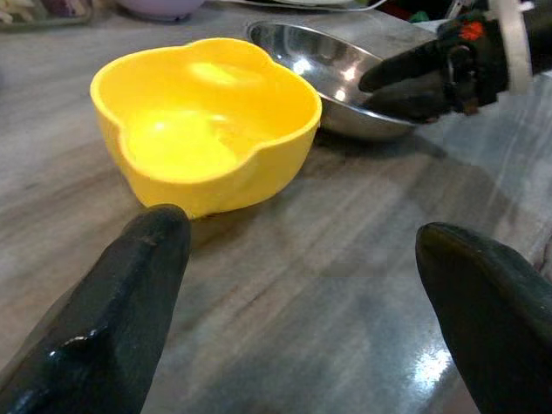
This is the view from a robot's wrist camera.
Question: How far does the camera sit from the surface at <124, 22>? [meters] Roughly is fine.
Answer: 0.37 m.

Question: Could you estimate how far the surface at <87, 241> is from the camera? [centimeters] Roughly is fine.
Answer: 16 cm.

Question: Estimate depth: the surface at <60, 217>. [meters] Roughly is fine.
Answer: 0.17 m.

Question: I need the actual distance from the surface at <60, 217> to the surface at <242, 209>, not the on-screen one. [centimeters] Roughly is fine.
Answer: 9 cm.

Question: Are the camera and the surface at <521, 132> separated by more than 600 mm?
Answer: Nope.

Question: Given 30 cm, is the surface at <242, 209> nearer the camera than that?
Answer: Yep.

